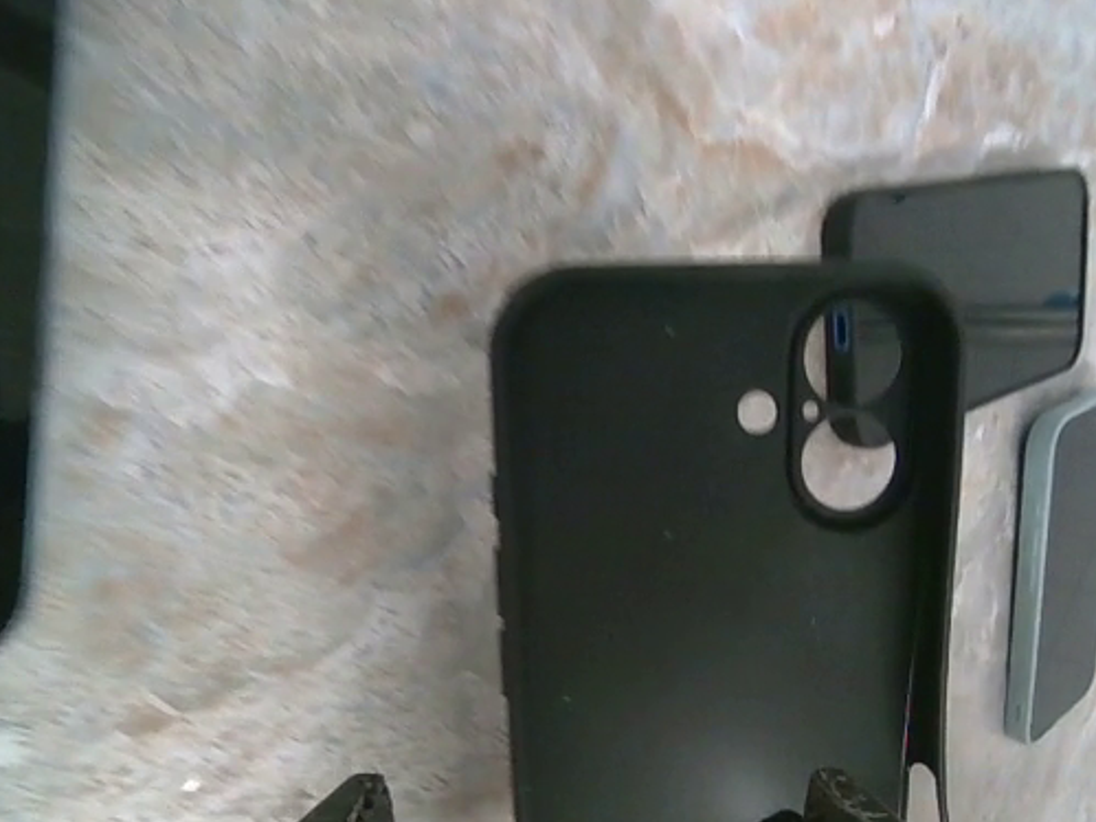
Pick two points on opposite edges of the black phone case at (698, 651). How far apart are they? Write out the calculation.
Actual span: about 7.7 cm
Edges: (504, 655), (946, 647)
Apparent span = sqrt((946 - 504)^2 + (655 - 647)^2) = 442 px
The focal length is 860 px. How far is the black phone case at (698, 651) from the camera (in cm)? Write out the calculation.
Depth = focal length * actual span / apparent span = 860 * 7.7 / 442 = 15.0 cm
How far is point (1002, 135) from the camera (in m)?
0.292
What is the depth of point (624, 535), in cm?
14.0
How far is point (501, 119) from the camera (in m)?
0.168
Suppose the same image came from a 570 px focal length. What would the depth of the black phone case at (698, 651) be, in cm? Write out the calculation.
Depth = focal length * actual span / apparent span = 570 * 7.7 / 442 = 9.9 cm
